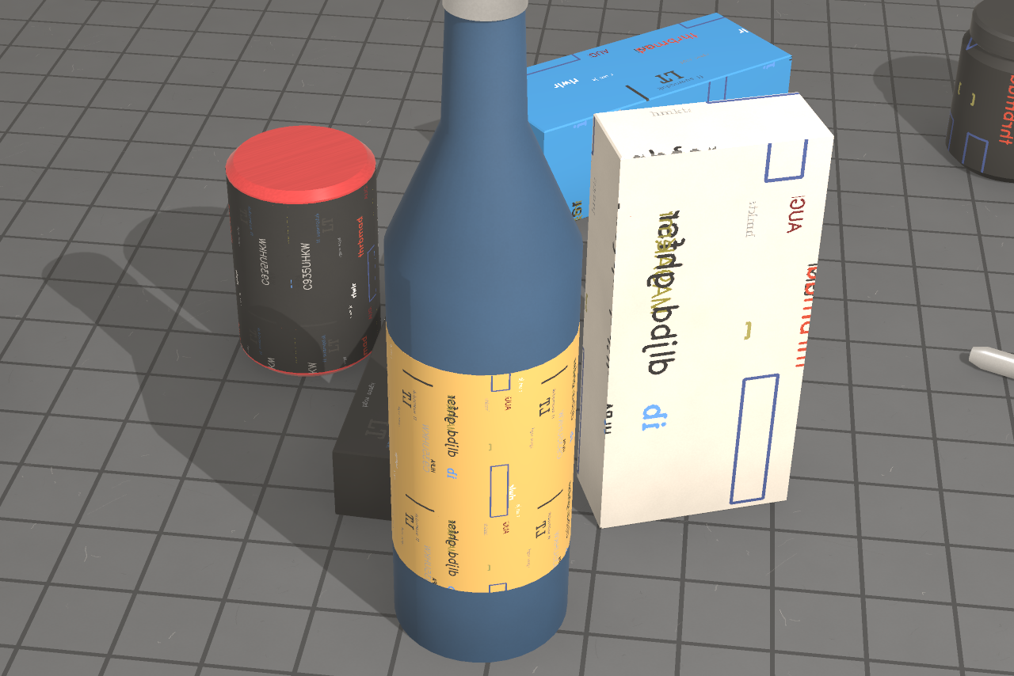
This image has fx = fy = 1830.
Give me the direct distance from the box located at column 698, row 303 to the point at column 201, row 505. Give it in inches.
10
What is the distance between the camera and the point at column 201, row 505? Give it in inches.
34
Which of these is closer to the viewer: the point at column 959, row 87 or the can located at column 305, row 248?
can located at column 305, row 248
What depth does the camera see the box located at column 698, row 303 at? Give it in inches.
31
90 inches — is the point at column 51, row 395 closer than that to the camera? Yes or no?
Yes
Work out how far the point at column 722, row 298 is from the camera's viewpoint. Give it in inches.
31
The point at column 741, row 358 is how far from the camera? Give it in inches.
32
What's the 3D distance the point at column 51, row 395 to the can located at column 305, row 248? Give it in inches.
6
